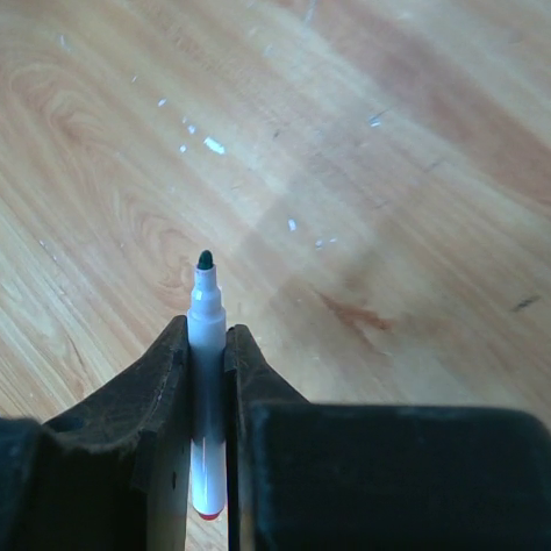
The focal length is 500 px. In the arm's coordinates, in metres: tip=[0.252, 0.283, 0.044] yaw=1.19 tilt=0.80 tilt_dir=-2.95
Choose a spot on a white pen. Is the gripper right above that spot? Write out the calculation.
White pen: pixel (206, 313)
Going straight down, the gripper lands at: (258, 302)
Error right in the picture ~ 0.016 m (as if seen from straight overhead; perspective puts the point's pixel left of the landing spot)
Error up in the picture ~ 0.015 m (as if seen from straight overhead; perspective puts the point's pixel below the landing spot)
Picture right, in the arm's axes = (cos(yaw), sin(yaw)) = (cos(1.19), sin(1.19)) = (0.372, 0.928)
Picture up, in the arm's axes = (-sin(yaw), cos(yaw)) = (-0.928, 0.372)
Move = error right * picture right + error up * picture up = 0.016 * (0.372, 0.928) + 0.015 * (-0.928, 0.372) = (-0.008, 0.020) m
Goal = tip + move = (0.252, 0.283) + (-0.008, 0.020) = (0.244, 0.303) m
Length of the move = sqrt((-0.008)**2 + 0.020**2) = 0.022 m
Lined up (within 0.02 m)? 0.022 >= 0.02, so no
